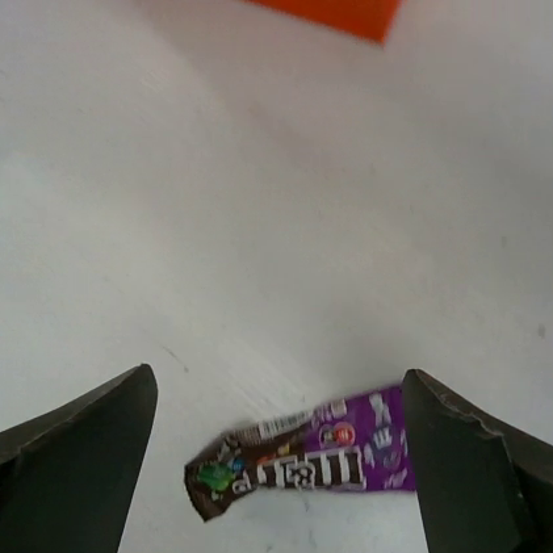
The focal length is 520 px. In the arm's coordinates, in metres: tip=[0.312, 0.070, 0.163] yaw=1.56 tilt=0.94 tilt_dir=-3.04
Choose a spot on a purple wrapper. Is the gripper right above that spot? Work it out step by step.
Purple wrapper: at (306, 466)
Spot straight below the gripper: (327, 363)
Gap right in the image ≈ -0.007 m
Gap up in the image ≈ -0.052 m
Image right, in the arm's axes = (cos(yaw), sin(yaw)) = (cos(1.56), sin(1.56)) = (0.011, 1.000)
Image up, in the arm's axes = (-sin(yaw), cos(yaw)) = (-1.000, 0.011)
Move = gap right × image right + gap up × image up = -0.007 × (0.011, 1.000) + (-0.052) × (-1.000, 0.011) = (0.052, -0.008) m
Goal = tip + move = (0.312, 0.070) + (0.052, -0.008) = (0.364, 0.062) m
Distance to move = √(0.052² + (-0.008)²) = 0.053 m
Lined up (within 0.02 m)? 0.053 ≥ 0.02, so no
